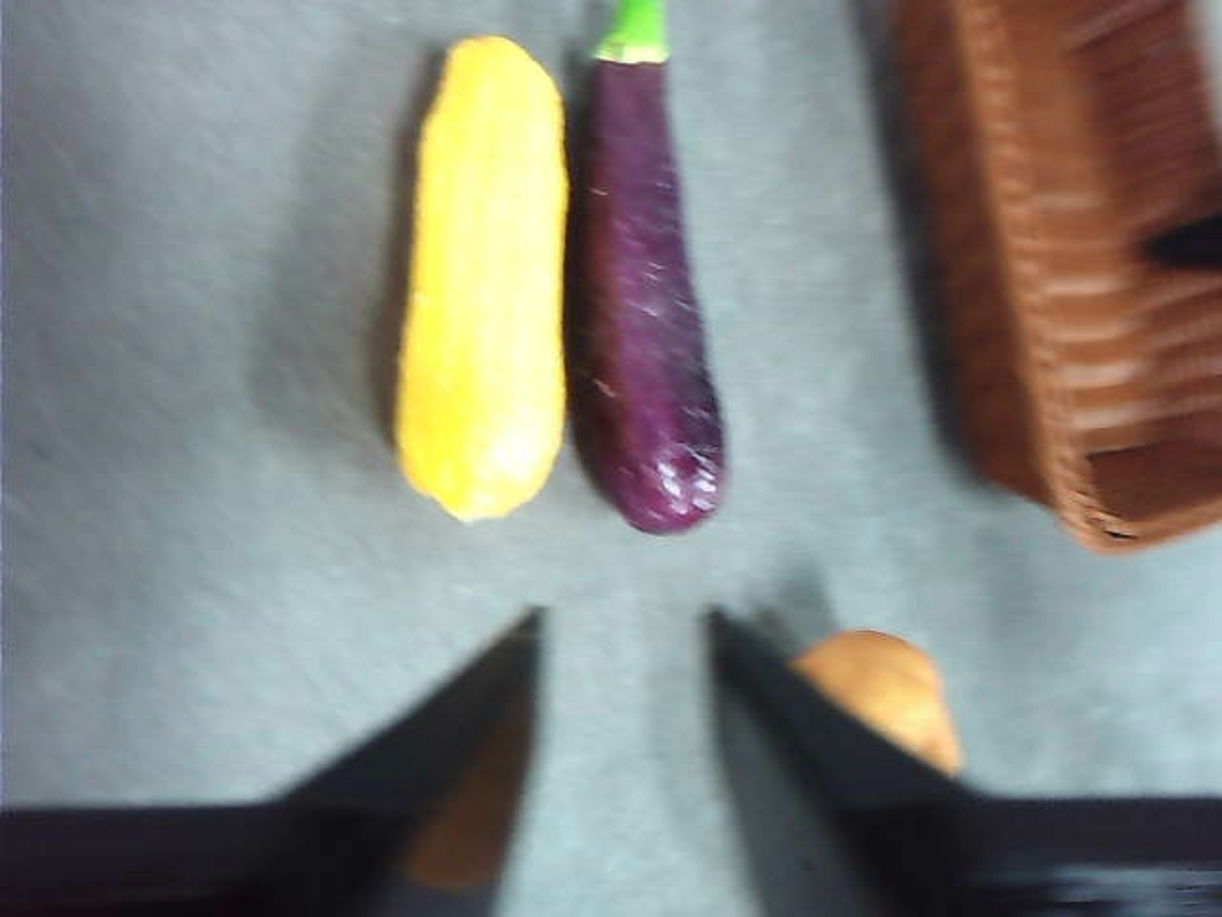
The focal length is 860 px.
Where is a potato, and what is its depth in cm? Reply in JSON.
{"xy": [883, 694], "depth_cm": 25.5}
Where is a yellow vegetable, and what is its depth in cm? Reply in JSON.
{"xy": [482, 277], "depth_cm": 21.3}
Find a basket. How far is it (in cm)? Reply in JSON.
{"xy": [1070, 251], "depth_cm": 43.4}
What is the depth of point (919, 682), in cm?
26.1
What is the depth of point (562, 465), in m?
0.26
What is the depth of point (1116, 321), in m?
0.43
